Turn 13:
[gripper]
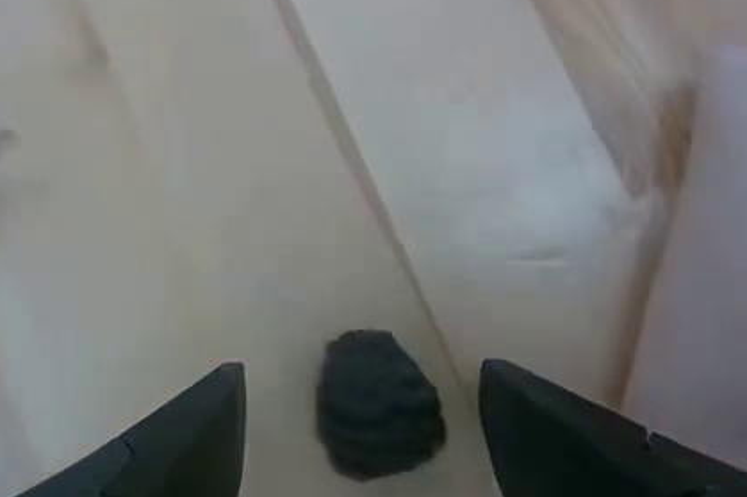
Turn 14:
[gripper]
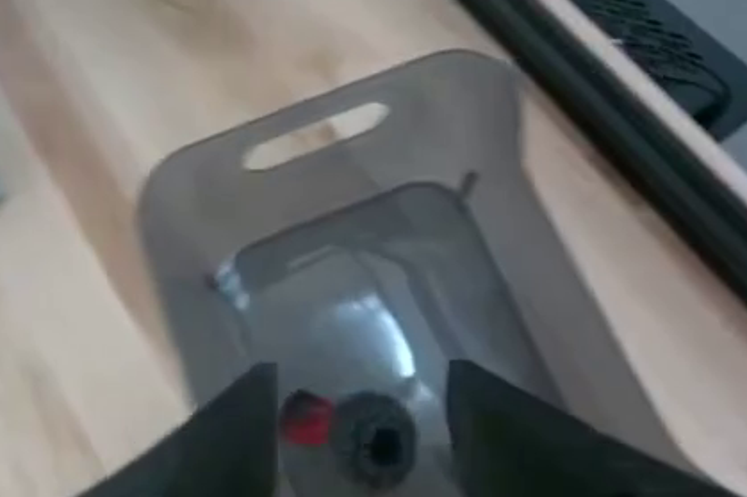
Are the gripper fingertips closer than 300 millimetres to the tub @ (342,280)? Yep.
